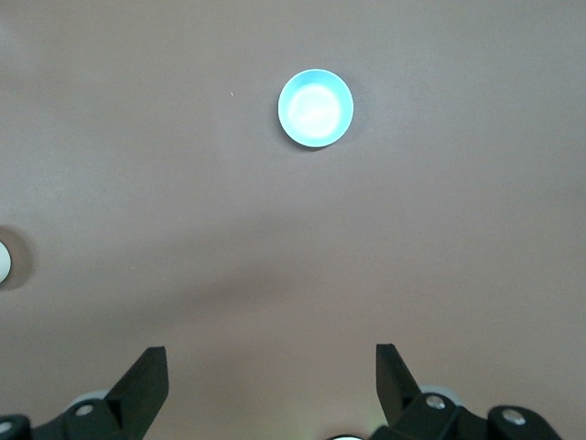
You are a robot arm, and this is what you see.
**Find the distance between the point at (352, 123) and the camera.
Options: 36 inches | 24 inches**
24 inches

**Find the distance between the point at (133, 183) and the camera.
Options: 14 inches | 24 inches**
24 inches

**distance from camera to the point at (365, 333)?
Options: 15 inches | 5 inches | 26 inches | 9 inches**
26 inches

